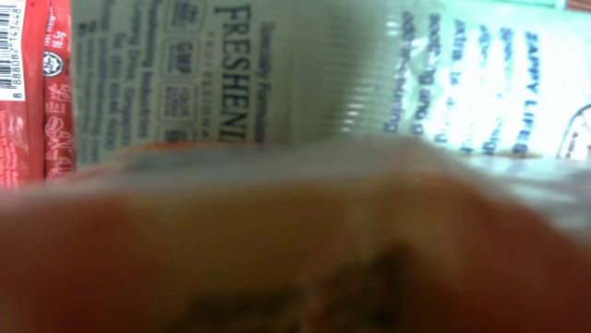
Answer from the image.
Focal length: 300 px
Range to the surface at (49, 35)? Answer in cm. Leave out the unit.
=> 10
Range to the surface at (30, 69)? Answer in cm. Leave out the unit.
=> 10
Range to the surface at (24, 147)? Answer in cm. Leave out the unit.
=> 10
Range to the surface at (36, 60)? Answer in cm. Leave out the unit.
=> 10
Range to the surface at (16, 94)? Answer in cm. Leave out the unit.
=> 10
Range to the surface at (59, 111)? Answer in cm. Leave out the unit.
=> 10
